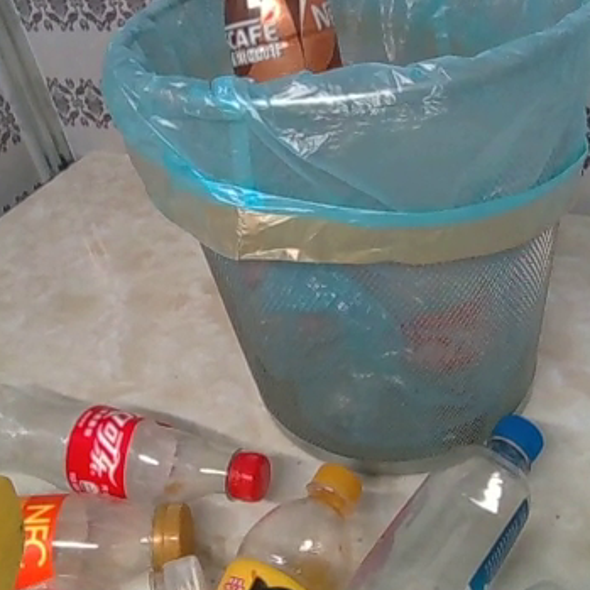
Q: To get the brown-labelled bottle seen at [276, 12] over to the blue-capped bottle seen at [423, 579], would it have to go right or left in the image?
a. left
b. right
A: b. right
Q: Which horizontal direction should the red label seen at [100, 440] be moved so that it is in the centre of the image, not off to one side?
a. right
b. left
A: a. right
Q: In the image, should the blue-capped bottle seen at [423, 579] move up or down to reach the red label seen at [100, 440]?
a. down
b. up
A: b. up
